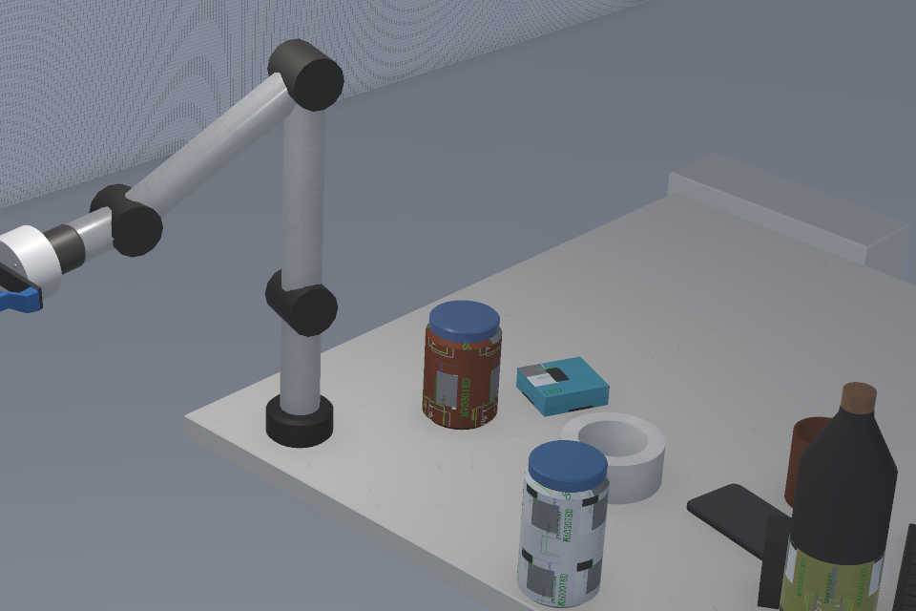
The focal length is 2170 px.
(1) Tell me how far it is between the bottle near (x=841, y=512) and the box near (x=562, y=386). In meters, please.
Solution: 0.61 m
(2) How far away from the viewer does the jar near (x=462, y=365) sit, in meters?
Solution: 2.40 m
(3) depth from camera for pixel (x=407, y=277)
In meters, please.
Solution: 4.75 m
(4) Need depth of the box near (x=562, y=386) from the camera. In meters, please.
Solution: 2.49 m
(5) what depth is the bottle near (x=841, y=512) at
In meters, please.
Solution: 1.93 m
